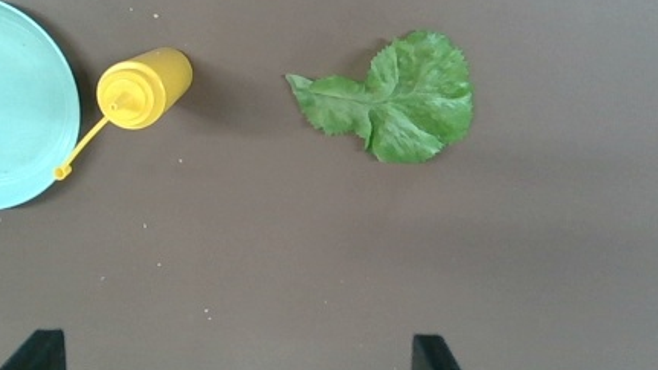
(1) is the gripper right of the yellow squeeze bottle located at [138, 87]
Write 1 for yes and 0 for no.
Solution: 1
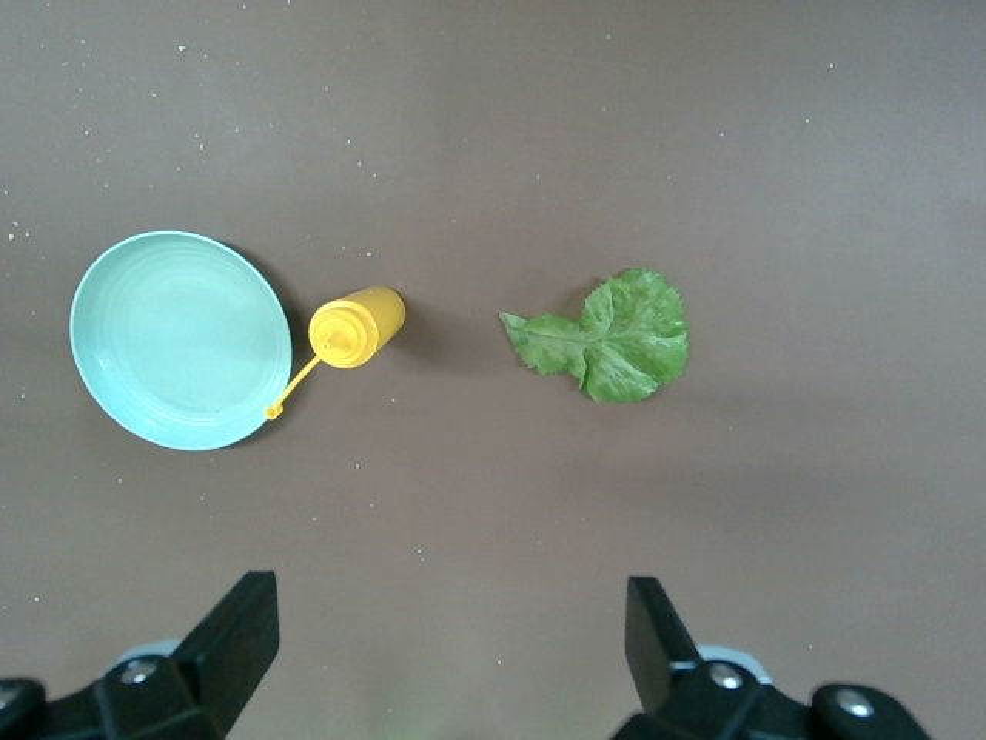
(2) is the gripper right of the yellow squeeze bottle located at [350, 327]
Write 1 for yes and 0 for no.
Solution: 1
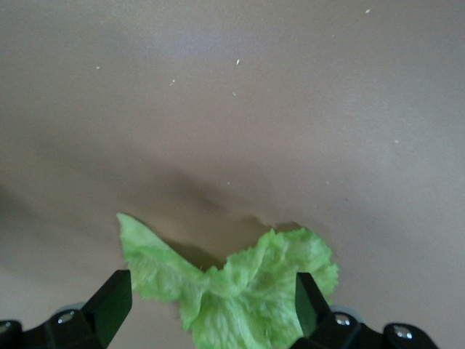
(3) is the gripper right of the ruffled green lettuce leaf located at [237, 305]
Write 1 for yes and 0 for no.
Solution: 0
